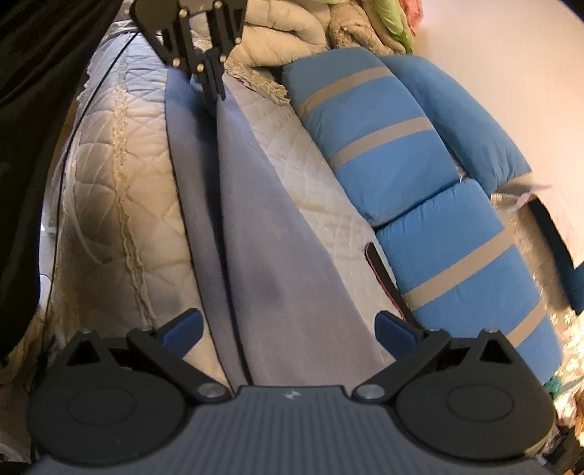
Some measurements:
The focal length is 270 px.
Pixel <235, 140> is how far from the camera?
25.9cm
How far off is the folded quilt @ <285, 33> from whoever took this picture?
63.2cm
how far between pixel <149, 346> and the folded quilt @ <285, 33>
87.6cm
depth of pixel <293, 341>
21.2cm
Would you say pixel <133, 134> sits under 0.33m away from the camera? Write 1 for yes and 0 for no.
1
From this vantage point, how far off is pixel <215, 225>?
22.6cm
